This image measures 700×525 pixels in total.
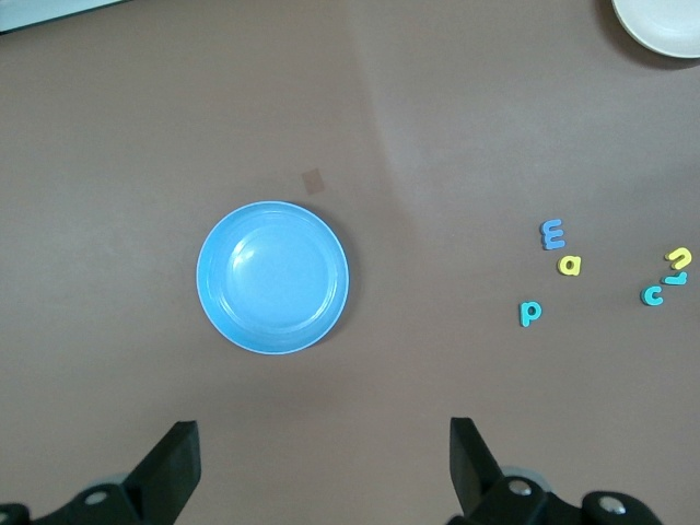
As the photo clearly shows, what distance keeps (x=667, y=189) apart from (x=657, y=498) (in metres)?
0.41

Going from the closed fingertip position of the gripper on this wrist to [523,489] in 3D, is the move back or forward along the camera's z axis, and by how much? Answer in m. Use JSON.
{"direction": "back", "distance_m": 0.062}

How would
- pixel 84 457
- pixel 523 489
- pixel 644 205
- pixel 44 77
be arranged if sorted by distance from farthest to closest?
1. pixel 84 457
2. pixel 44 77
3. pixel 644 205
4. pixel 523 489

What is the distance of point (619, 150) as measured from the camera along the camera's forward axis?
0.53 meters

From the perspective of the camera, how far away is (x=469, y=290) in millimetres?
553

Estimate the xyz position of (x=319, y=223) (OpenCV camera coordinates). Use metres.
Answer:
(-0.042, -0.055, 0.537)

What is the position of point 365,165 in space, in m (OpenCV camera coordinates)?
(0.016, -0.131, 0.549)

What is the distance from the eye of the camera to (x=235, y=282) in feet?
1.85

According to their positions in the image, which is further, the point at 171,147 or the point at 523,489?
the point at 171,147

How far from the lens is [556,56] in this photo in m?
0.52

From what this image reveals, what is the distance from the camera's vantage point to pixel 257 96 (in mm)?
550

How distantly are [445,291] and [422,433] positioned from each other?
19.7 cm

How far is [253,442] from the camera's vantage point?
1.936ft

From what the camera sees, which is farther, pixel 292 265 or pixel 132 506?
pixel 292 265

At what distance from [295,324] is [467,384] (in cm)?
24.2

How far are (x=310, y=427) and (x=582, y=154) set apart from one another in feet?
1.66

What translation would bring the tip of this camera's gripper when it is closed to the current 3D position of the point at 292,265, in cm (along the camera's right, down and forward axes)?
(-7.0, -6.5, 39.6)

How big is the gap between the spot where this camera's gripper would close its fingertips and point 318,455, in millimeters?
467

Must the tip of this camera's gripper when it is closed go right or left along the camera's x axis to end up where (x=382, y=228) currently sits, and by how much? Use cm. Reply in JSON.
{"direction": "right", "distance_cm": 4.8}

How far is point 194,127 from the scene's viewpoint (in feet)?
1.83

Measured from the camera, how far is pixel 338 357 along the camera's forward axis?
57.1 cm

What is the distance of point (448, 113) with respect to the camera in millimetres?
537

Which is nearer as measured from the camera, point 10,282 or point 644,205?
point 644,205

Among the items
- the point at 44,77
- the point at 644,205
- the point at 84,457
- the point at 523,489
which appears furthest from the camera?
the point at 84,457

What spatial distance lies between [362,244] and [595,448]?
0.41m

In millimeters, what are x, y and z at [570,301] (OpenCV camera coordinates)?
(281, 44, 546)

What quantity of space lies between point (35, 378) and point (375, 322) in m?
0.49
